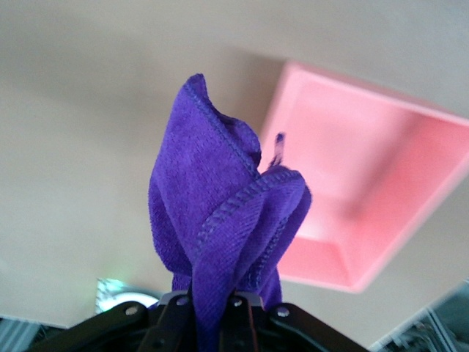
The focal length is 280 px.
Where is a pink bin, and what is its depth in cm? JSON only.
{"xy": [379, 155], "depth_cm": 45.1}
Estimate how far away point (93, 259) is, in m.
0.616
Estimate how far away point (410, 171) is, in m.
0.423
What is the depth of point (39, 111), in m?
0.420
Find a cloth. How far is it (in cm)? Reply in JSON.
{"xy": [225, 220], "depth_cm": 11.4}
